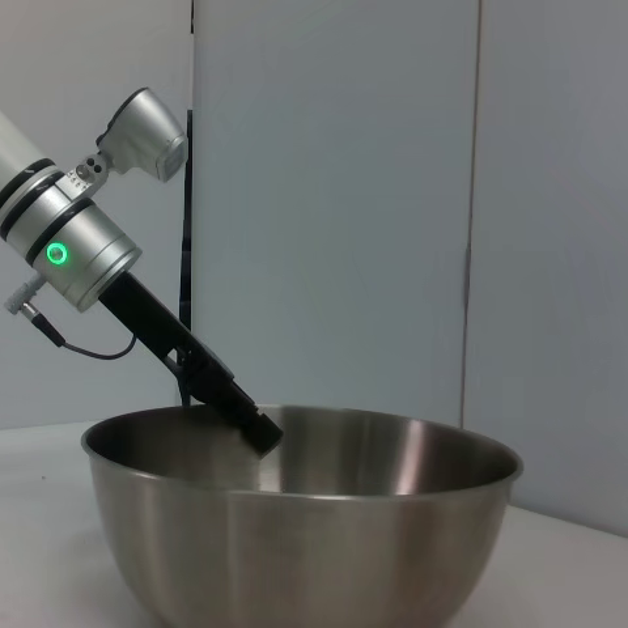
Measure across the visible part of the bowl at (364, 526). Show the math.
Actual span ~ 18.8 cm
Opposite edges: (101, 517), (503, 517)
Span in the image = 503 - 101 = 402 px
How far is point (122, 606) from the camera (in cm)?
43.8
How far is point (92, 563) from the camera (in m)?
0.503
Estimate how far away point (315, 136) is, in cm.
83.1
